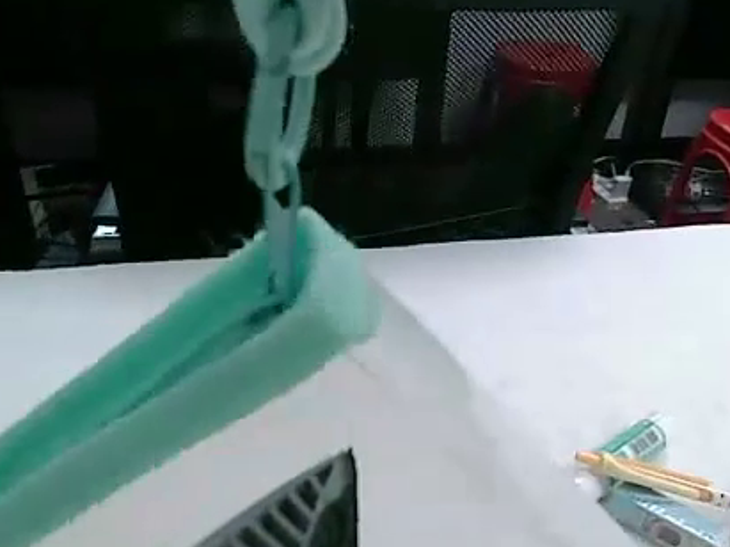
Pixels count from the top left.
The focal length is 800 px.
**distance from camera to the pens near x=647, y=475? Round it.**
39 centimetres

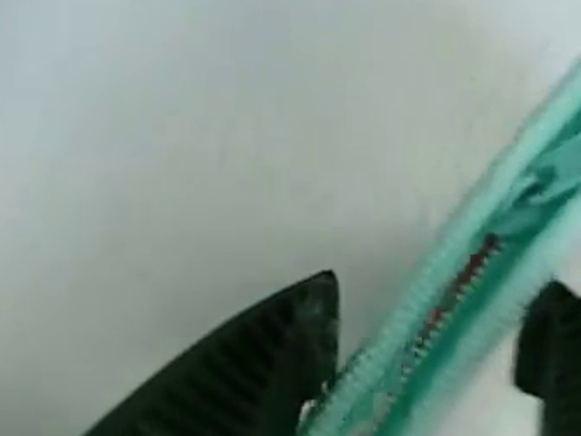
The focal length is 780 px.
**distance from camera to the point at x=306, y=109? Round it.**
34 centimetres

